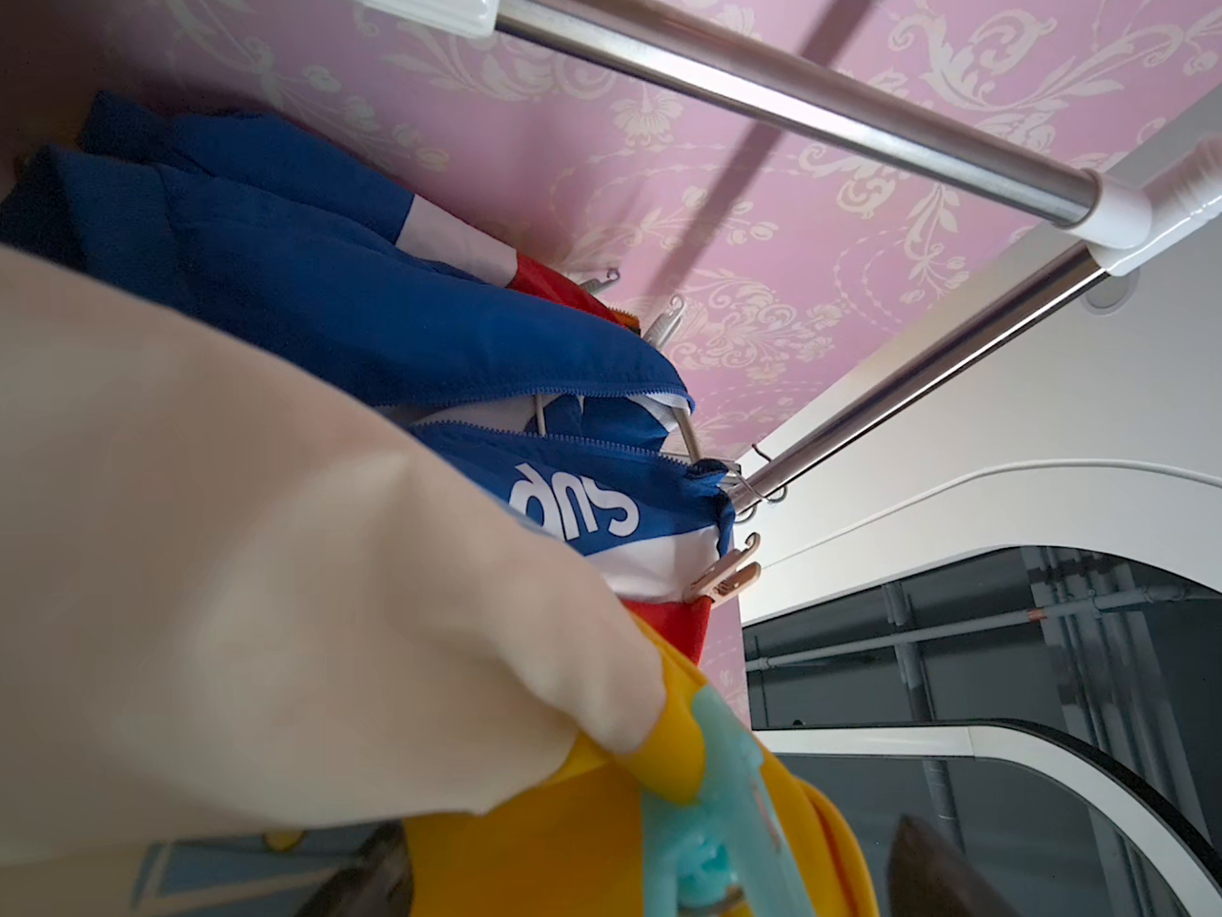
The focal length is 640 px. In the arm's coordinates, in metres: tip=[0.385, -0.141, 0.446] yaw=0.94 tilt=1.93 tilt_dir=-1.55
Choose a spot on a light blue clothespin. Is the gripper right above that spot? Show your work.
Light blue clothespin: pixel (721, 874)
Where the gripper would land: (654, 848)
Offset right in the picture ≈ 0.003 m
Offset up in the picture ≈ 0.005 m, after correcting for the viewing angle (in raw pixels, the point is below the landing spot)
Picture right, in the arm's axes = (cos(yaw), sin(yaw)) = (cos(0.94), sin(0.94)) = (0.590, 0.808)
Picture up, in the arm's axes = (-sin(yaw), cos(yaw)) = (-0.808, 0.590)
Move = offset right · picture right + offset up · picture up = 0.003 · (0.590, 0.808) + 0.005 · (-0.808, 0.590) = (-0.002, 0.005) m
New position = tip + move = (0.385, -0.141) + (-0.002, 0.005) = (0.383, -0.136) m
Length of the move = √((-0.002)² + 0.005²) = 0.005 m
Lined up (within 0.02 m)? 0.005 < 0.02, so yes
